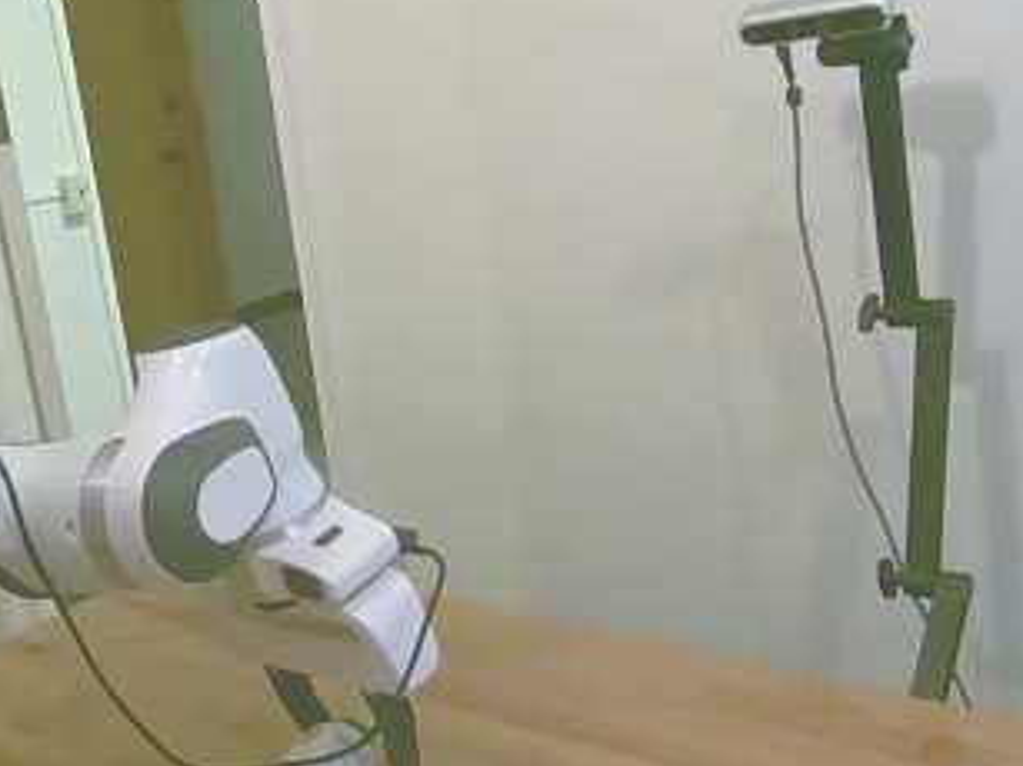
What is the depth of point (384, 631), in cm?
81.3
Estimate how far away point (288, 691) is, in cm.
94.4
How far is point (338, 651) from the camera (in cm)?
85.7
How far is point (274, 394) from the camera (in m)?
0.821
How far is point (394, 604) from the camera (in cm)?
82.1
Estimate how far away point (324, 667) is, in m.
0.879
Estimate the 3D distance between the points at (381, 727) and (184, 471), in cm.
25.6
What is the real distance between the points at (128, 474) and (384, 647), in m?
0.196
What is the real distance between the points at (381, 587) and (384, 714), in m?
0.102
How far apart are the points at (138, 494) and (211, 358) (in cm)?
10.5
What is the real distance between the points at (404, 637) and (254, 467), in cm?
14.8
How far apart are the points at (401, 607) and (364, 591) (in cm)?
2.5
